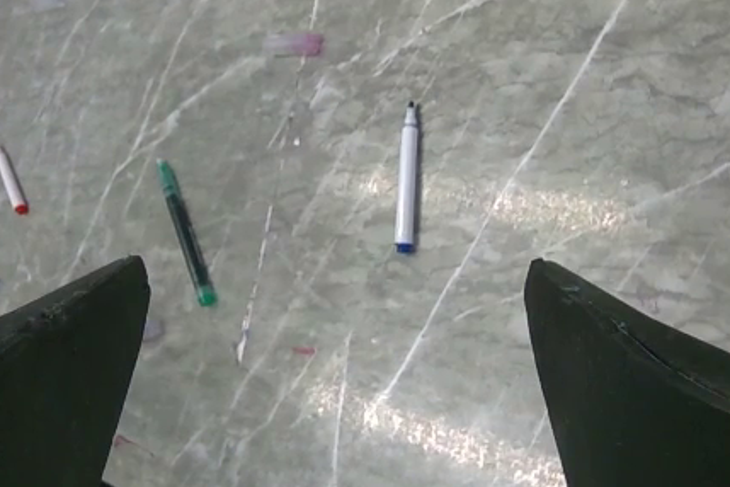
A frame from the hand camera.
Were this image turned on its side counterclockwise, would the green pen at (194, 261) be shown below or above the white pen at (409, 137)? Below.
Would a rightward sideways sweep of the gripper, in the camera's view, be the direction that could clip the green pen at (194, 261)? No.
